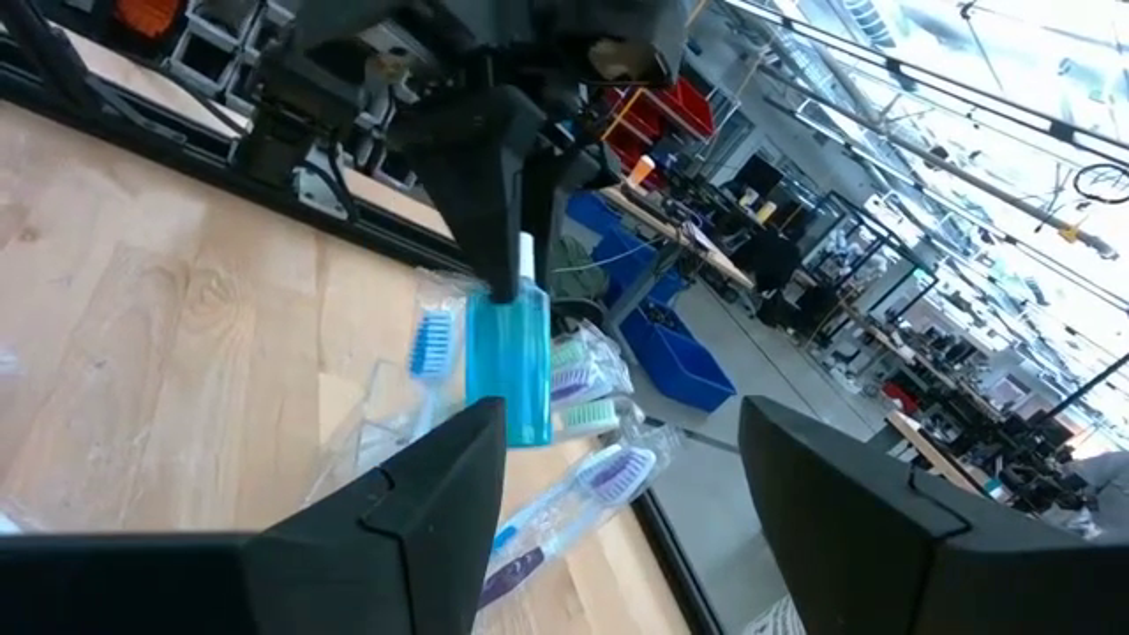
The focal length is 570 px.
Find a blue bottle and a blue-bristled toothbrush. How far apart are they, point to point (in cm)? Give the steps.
Blue bottle: at (507, 327), depth ~ 23.4 cm
Blue-bristled toothbrush: at (613, 477), depth ~ 28.1 cm
Difference across the image ~ 8.8 cm
Depth difference = 28.1 - 23.4 = 4.7 cm
Distance = sqrt(difference across the image**2 + depth difference**2) = sqrt(8.8**2 + 4.7**2) = 10.0 cm
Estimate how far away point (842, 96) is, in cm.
523.9
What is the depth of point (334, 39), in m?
0.180
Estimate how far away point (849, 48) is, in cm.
481.6
